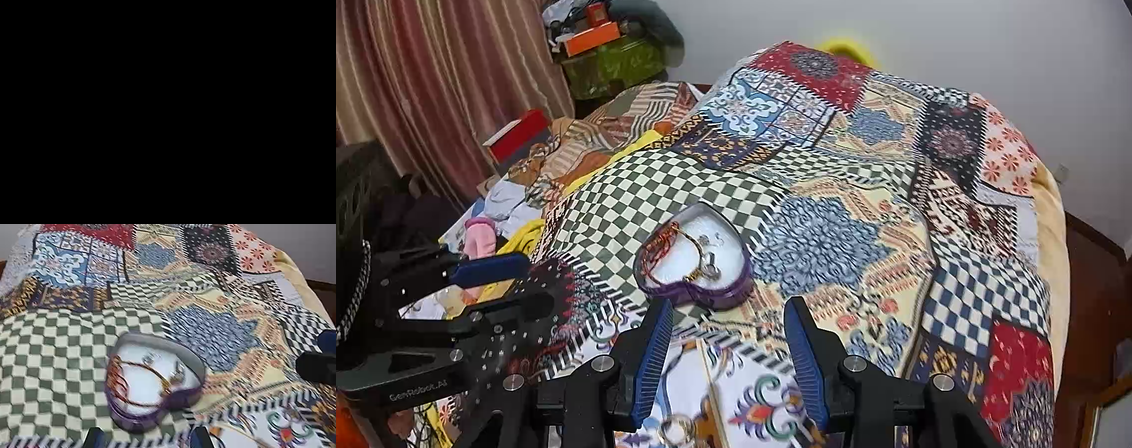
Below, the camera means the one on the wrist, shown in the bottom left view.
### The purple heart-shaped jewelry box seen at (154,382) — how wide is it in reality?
The purple heart-shaped jewelry box seen at (154,382) is approximately 3.6 inches in width.

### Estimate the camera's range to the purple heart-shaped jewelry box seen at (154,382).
The z-distance from the camera to the purple heart-shaped jewelry box seen at (154,382) is 9.9 inches.

